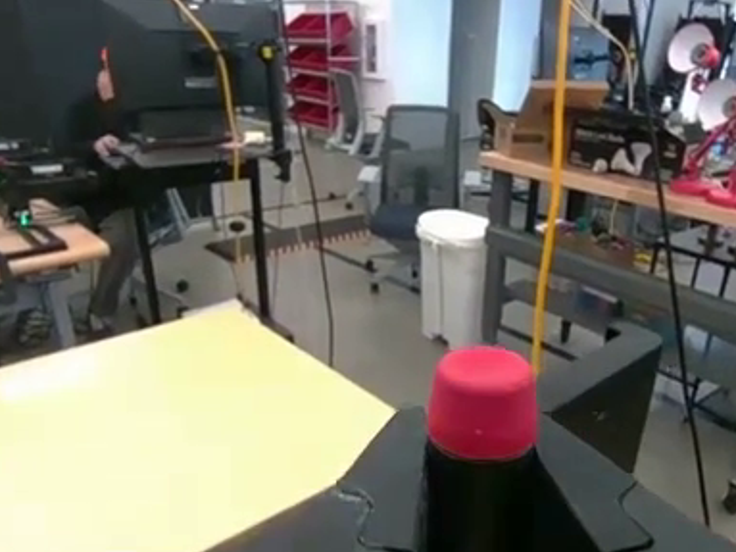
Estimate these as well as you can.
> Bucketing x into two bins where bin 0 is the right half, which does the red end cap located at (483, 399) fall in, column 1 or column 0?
Column 0.
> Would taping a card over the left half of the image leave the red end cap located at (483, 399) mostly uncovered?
Yes.
